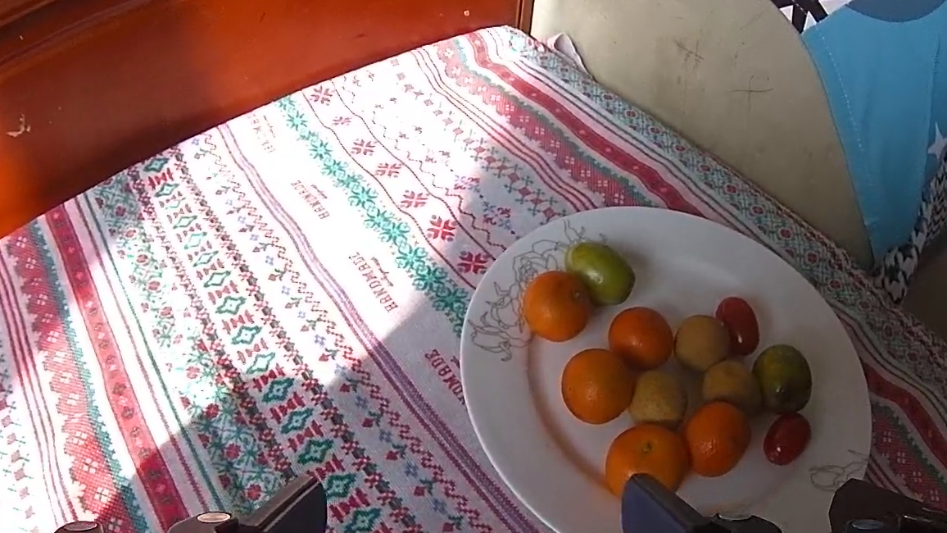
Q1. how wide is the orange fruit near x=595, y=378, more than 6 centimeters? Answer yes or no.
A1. no

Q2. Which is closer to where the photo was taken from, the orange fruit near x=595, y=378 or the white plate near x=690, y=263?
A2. the orange fruit

